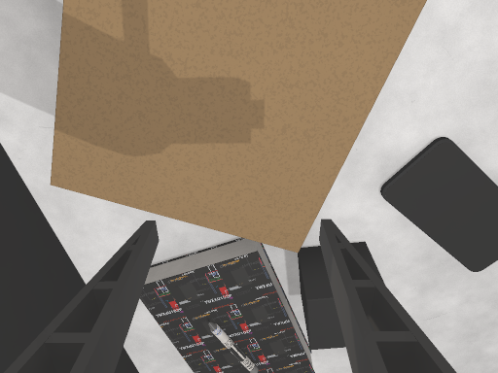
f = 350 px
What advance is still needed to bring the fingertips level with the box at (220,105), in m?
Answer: approx. 0.129 meters
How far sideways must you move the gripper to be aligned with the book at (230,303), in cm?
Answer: 1.5 centimeters left
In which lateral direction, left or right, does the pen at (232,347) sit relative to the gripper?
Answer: left
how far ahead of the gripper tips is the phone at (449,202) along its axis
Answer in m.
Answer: approx. 0.144 meters
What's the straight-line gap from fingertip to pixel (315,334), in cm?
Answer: approx. 20.0 centimeters
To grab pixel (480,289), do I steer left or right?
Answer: right
